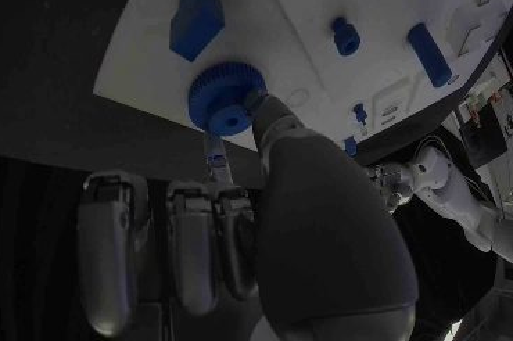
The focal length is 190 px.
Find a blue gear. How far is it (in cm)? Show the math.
Location: (216, 94)
Opposite edges: (209, 130), (240, 62)
Span in pixels = sqrt((240 - 209)^2 + (130 - 62)^2) = 75 px
Real span ≈ 4.9 cm
Depth = focal length * real span / span in pixels = 190 * 4.9 / 75 = 12.4 cm
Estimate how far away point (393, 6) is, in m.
0.081
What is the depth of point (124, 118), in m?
0.129
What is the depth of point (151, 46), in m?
0.086
